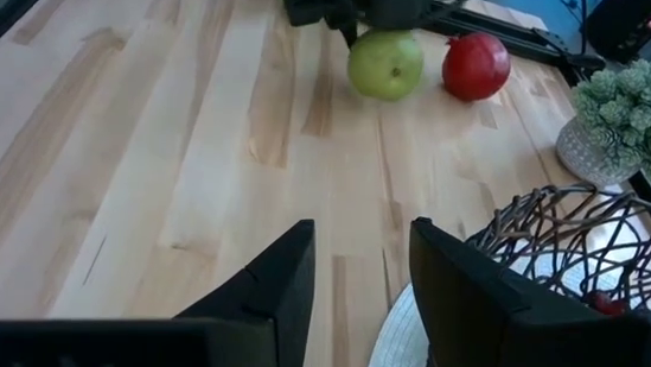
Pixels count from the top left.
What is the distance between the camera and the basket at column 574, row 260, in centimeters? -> 31.2 centimeters
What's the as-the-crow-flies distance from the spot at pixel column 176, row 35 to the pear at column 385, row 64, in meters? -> 0.236 meters
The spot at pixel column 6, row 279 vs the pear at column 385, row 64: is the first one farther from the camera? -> nope
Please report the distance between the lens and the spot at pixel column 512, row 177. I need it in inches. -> 17.0 inches
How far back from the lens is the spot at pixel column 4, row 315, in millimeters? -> 228 millimeters
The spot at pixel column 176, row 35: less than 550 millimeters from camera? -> yep
